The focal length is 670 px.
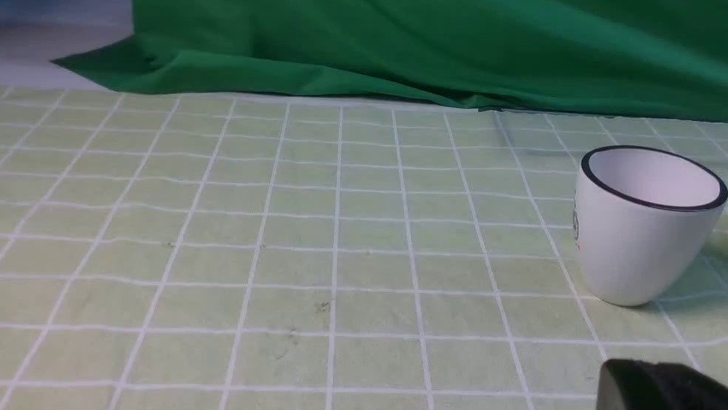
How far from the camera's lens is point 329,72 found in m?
0.63

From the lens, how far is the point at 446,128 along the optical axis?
23.06 inches

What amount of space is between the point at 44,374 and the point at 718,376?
328 millimetres

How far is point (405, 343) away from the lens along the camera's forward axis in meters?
0.34

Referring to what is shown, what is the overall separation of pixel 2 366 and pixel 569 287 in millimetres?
300

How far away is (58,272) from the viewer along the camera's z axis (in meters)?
0.38

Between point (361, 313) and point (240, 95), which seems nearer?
point (361, 313)

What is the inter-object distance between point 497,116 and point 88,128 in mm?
348

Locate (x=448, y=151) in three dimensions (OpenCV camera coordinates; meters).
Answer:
(0.070, -0.044, 0.547)

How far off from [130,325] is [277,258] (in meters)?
0.09

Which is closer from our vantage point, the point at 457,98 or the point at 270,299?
the point at 270,299

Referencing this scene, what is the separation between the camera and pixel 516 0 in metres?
0.60

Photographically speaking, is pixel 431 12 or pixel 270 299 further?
pixel 431 12

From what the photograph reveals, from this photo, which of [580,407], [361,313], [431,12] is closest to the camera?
[580,407]

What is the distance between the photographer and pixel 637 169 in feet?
1.28

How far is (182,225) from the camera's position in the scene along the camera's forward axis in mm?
427

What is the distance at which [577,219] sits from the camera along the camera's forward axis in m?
0.37

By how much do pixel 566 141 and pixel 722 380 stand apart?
28.7 cm

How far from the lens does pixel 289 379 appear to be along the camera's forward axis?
1.037ft

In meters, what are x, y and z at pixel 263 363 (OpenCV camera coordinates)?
(-0.049, 0.077, 0.325)

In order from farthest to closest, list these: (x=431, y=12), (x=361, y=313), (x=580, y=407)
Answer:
(x=431, y=12) → (x=361, y=313) → (x=580, y=407)

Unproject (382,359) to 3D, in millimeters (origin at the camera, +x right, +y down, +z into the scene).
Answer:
(9, 77, 331)

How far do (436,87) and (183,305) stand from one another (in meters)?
0.36
